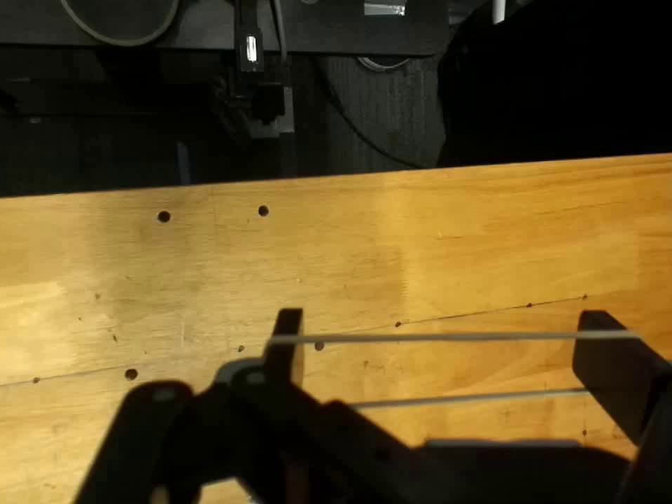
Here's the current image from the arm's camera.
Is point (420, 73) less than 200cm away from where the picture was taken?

yes

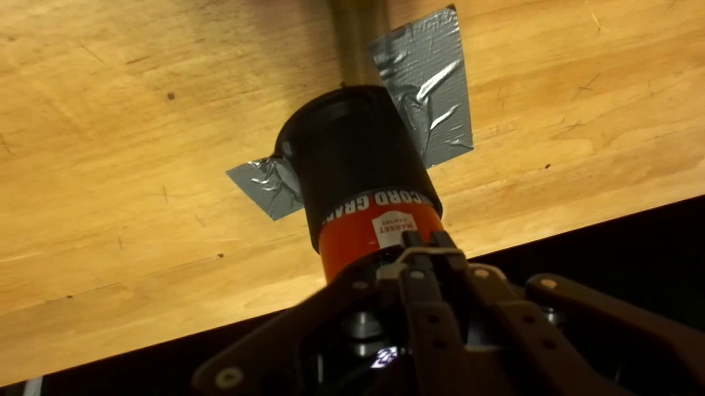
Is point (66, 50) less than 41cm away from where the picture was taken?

yes

